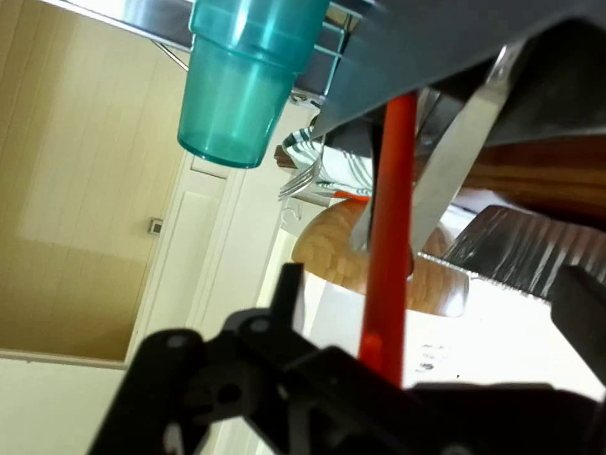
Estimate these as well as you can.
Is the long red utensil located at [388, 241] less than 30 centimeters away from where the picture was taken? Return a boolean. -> True
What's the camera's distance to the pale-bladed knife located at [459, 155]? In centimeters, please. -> 17.7 centimeters
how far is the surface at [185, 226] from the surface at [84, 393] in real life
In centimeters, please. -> 81.0 centimeters
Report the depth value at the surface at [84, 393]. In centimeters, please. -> 202.6 centimeters
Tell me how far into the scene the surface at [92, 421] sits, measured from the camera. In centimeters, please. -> 205.0 centimeters
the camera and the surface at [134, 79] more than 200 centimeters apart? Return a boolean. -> True
